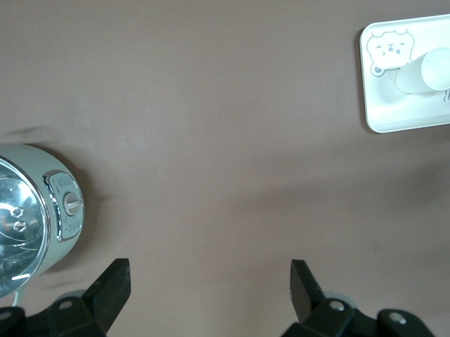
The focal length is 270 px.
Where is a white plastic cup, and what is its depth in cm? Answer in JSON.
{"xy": [427, 74], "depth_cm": 48.6}
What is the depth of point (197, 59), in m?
0.53
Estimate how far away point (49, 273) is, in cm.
55.4
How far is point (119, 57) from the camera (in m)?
0.52
